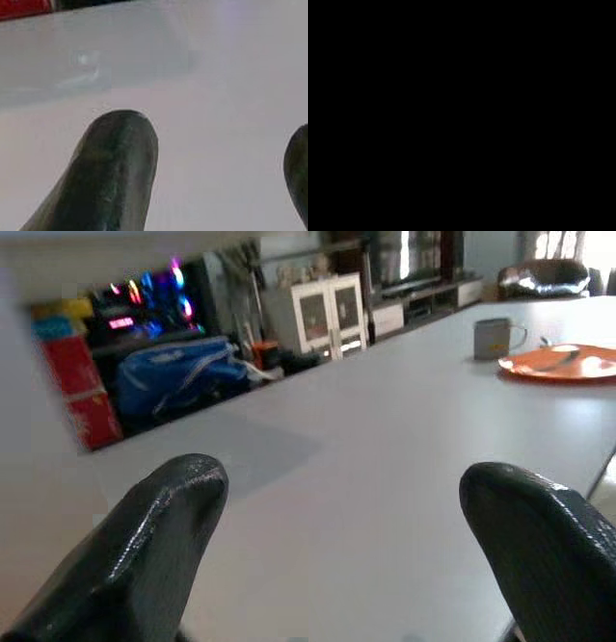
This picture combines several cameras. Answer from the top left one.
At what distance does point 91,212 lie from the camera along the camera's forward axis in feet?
0.214

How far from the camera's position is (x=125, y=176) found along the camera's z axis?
72 millimetres

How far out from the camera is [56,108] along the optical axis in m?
0.502

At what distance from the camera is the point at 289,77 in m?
0.492

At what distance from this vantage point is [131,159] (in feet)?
0.254

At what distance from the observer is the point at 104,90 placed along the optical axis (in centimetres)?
52.7

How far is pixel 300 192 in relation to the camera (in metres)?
0.097

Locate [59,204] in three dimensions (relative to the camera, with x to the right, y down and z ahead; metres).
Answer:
(-0.013, 0.012, 0.068)

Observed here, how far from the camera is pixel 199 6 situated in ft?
2.636

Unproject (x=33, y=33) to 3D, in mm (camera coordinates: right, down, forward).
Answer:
(-190, -131, 779)

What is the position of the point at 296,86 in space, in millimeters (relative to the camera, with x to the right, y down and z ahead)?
(141, -28, 470)

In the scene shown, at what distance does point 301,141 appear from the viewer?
9.6 cm

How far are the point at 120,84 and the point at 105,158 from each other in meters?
0.462
